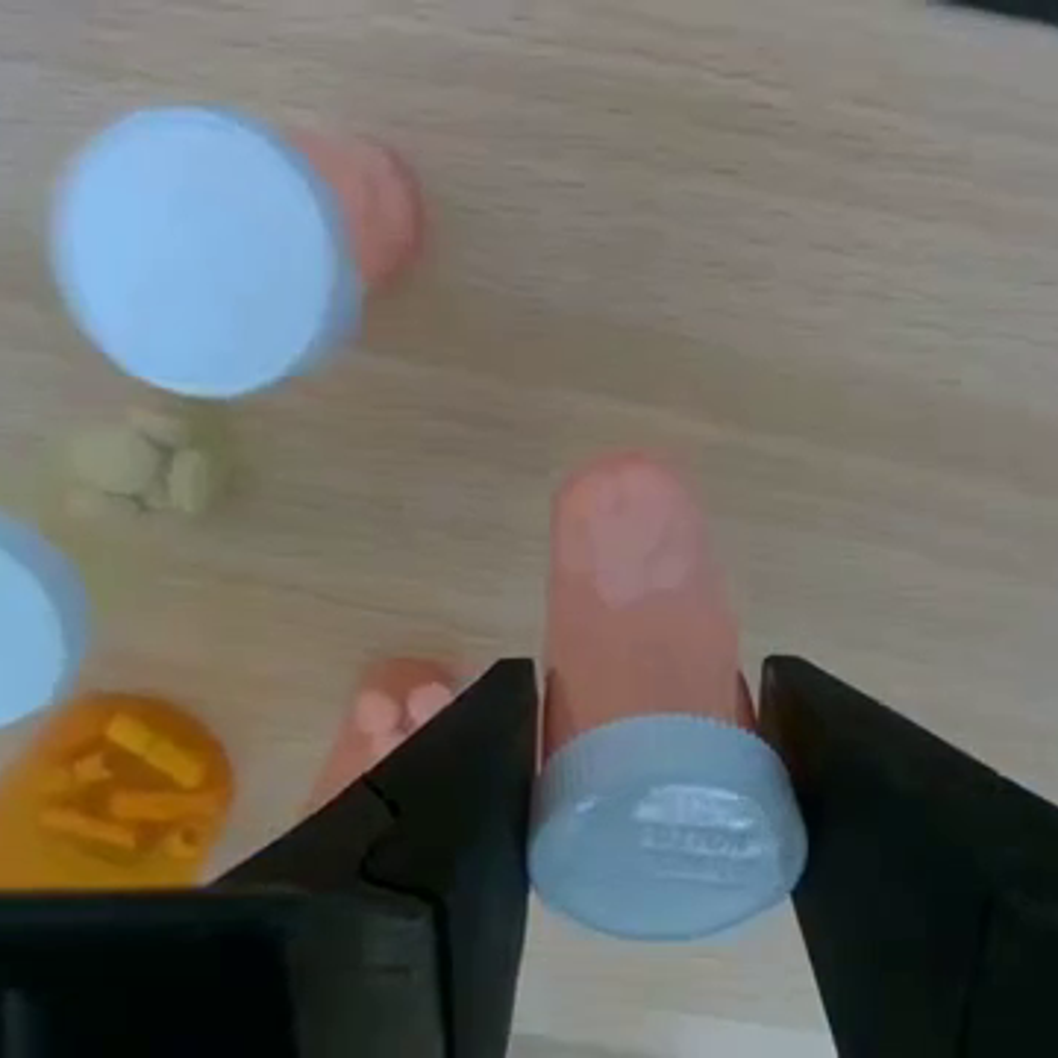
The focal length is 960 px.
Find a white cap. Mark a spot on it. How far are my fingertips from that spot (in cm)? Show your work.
Where the fingertips would meet: pixel (646, 705), depth ≈ 11.0 cm
White cap: pixel (207, 280), depth ≈ 8.7 cm
Ahead = object depth − fingertip depth = 8.7 − 11.0 = -2.3 cm
Right of the fingertips ≈ -4.2 cm
Down from the fingertips ≈ -4.3 cm
Straight-line distance = √(ahead² + right² + down²) = √((-2.3)² + (-4.2)² + (-4.3)²) = 6.4 cm
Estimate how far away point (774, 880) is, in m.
0.086
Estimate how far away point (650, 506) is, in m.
0.128
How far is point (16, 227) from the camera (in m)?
0.147
